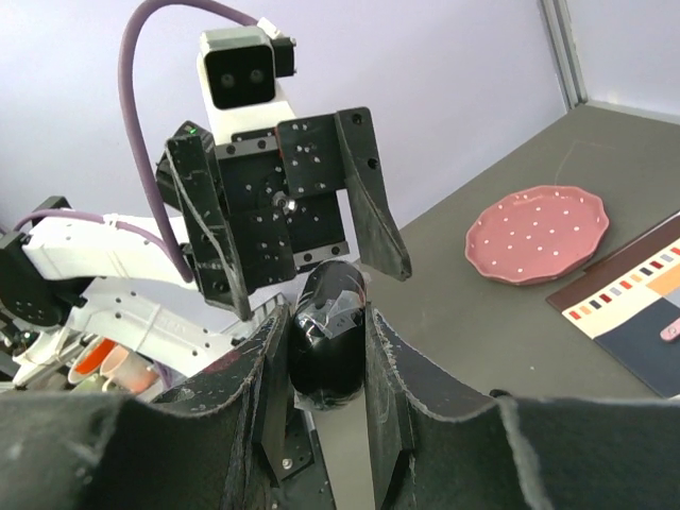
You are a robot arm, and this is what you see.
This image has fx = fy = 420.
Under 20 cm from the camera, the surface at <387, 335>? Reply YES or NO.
YES.
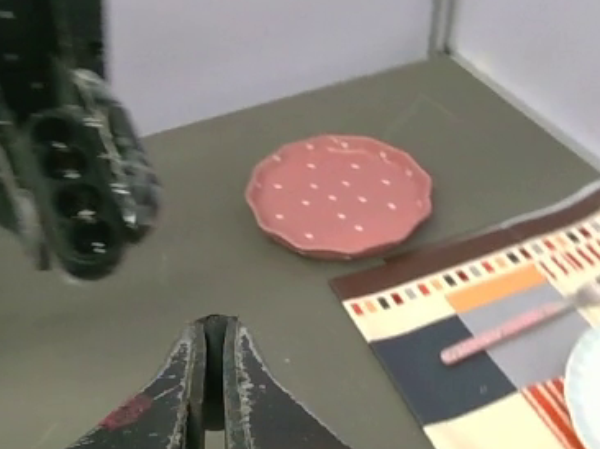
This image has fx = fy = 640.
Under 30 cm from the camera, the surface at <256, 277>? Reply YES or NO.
NO.
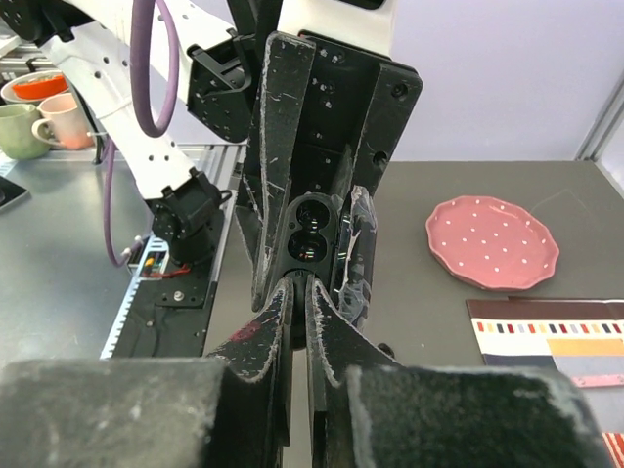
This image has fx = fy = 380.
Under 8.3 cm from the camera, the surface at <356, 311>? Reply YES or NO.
NO.
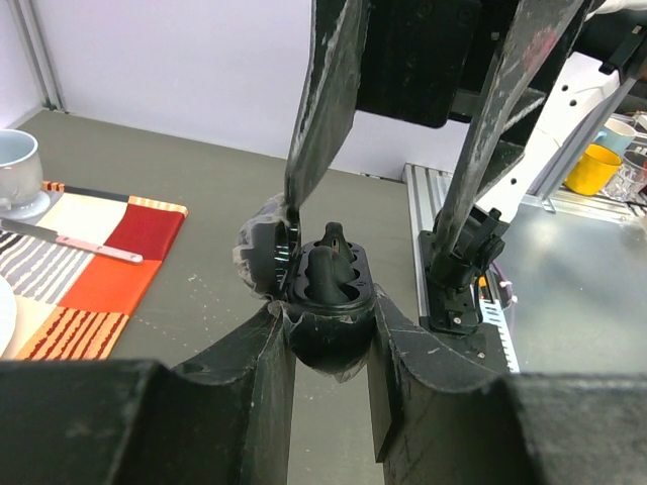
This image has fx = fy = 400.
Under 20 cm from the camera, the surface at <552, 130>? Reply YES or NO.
NO.
